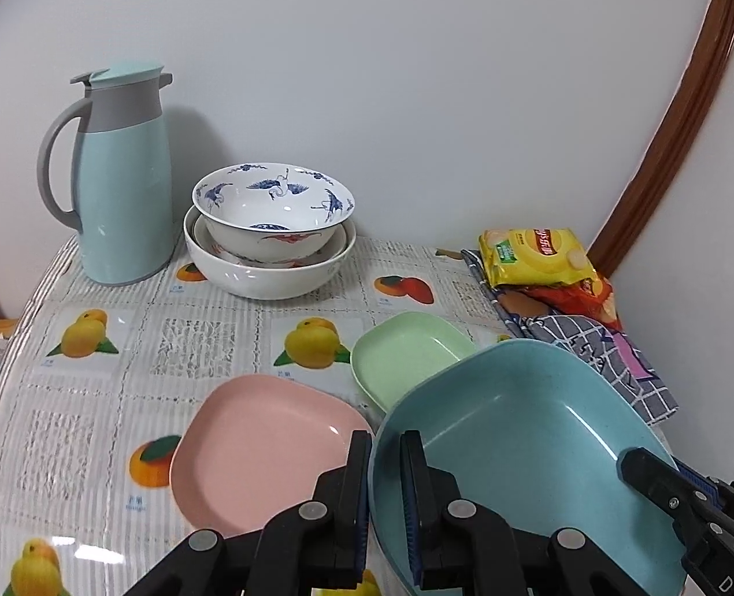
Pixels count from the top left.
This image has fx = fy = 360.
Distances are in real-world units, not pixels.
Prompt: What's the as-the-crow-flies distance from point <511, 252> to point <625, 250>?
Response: ~366 mm

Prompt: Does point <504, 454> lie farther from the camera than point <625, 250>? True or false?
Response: false

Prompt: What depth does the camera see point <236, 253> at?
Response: ~338 mm

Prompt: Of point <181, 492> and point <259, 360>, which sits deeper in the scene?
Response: point <259, 360>

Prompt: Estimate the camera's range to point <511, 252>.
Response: ~495 mm

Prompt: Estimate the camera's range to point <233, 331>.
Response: ~334 mm

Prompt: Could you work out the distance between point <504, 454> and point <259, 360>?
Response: ~235 mm

